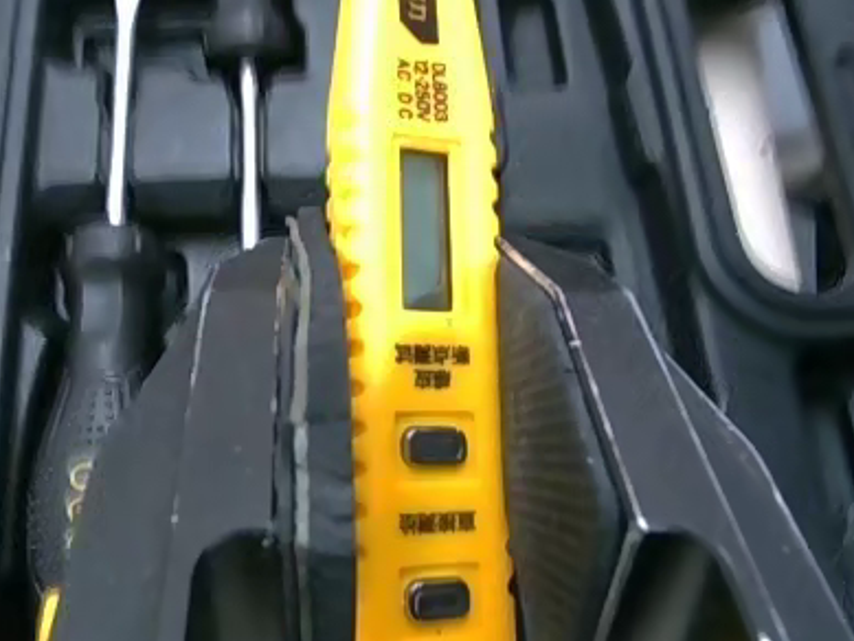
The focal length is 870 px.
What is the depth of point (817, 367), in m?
0.171
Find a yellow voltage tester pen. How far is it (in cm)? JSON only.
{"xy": [411, 154], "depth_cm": 9.3}
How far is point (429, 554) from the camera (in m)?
0.083
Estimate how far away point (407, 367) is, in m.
0.084
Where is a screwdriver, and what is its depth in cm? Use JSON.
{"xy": [115, 268], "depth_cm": 16.6}
